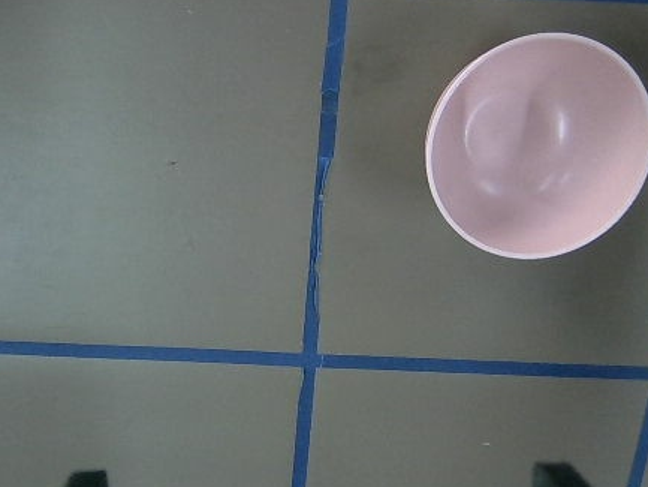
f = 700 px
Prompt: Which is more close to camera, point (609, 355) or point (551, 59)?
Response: point (551, 59)

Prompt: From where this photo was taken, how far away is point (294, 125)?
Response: about 41 centimetres

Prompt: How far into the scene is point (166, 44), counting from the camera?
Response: about 39 centimetres

